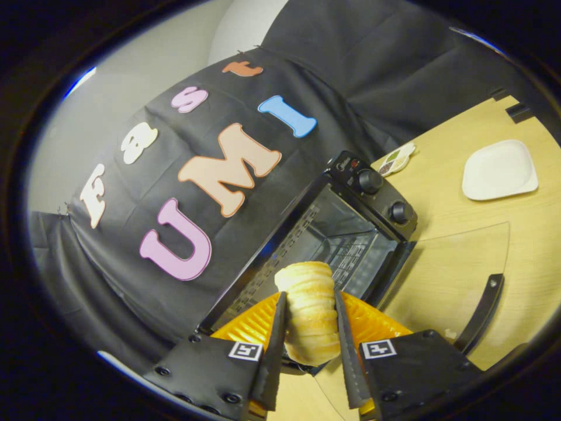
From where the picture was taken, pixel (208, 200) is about 27.9 inches away.
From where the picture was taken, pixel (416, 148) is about 19.5 inches away.
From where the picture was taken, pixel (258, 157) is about 30.5 inches away.
